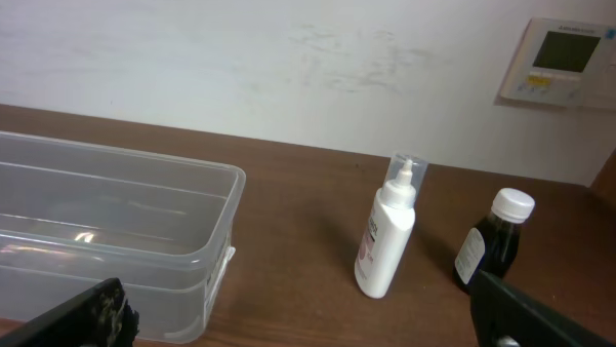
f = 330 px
(1) Would pulling the white bottle @ <392, 221> toward the white cap @ <511, 207> mean dragging it to the left in the image?
Solution: no
(2) Pick the item nearer the photo's right edge: the white cap @ <511, 207> or the white bottle @ <392, 221>?
Solution: the white cap
